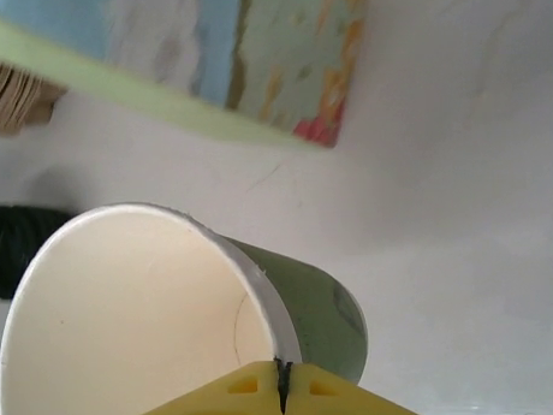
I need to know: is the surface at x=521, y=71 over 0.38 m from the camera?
no
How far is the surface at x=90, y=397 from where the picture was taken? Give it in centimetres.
That's 14.4 cm.
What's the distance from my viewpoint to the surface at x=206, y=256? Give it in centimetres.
It's about 15.7 cm away.
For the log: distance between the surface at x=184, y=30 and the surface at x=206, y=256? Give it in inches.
Estimated: 4.1 in.
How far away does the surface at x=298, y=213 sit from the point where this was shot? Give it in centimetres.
34.7 cm, roughly.
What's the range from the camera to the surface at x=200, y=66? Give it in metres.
Somewhere near 0.215 m.
